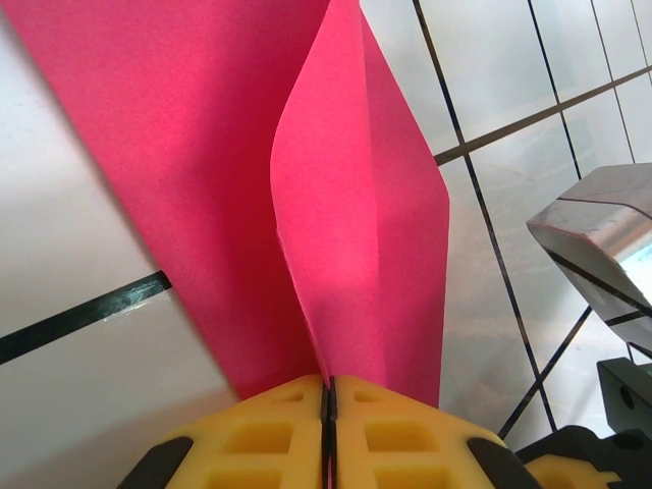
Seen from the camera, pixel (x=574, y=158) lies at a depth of 21cm.
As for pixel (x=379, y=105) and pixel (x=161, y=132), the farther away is pixel (x=379, y=105).
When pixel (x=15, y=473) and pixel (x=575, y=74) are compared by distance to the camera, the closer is pixel (x=15, y=473).
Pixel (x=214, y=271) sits 8cm from the camera.
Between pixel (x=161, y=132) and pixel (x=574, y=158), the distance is 21cm.
